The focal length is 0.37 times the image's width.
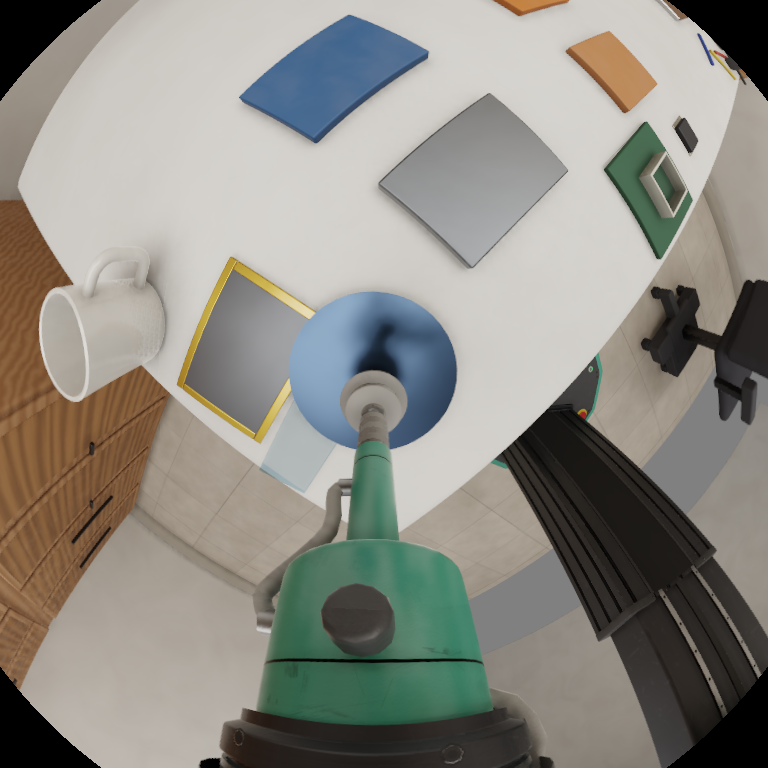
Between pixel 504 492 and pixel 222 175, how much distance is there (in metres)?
1.480

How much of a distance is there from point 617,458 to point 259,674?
86.31 inches

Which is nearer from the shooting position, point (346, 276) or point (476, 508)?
point (346, 276)

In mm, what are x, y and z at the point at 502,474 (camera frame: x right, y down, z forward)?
(549, 419, 1209)

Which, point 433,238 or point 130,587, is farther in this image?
point 130,587

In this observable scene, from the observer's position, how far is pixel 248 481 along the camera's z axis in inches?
47.46

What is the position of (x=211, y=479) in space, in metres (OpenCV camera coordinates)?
(-0.865, 0.479, 1.208)

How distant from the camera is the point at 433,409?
0.226m

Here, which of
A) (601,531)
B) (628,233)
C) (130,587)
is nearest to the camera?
(628,233)

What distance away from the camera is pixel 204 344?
20.7cm

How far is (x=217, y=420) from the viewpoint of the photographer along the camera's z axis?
236mm

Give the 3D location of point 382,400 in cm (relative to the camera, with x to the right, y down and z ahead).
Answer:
(-0.1, 1.0, 17.2)

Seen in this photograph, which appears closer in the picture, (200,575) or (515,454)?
(515,454)

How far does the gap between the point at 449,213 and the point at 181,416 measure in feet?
4.450

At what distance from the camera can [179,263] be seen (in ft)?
0.604

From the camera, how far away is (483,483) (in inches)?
48.18

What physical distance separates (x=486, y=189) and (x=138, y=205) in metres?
0.301

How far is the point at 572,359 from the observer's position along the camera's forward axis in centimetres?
22.0

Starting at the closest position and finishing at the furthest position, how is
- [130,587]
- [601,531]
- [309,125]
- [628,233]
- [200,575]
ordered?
[309,125] → [628,233] → [601,531] → [130,587] → [200,575]

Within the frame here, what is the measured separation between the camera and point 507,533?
4.514 feet

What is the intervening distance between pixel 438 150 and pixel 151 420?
1.333 meters

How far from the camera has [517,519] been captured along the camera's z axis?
4.381 ft

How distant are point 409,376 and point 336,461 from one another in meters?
0.105
